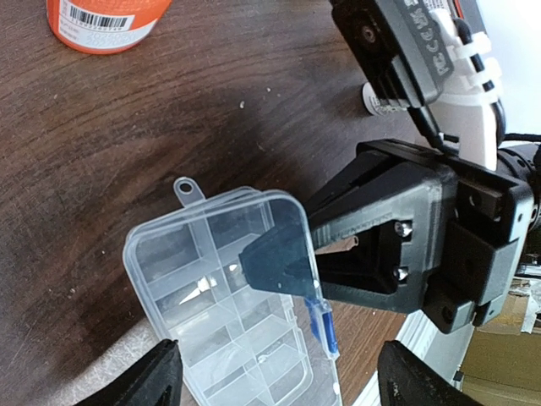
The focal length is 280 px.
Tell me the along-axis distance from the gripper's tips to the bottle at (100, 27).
0.026m
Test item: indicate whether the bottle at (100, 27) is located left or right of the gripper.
Left
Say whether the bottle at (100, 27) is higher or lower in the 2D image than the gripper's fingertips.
Higher
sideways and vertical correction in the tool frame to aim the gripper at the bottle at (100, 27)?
Left 0.062m; up 0.115m
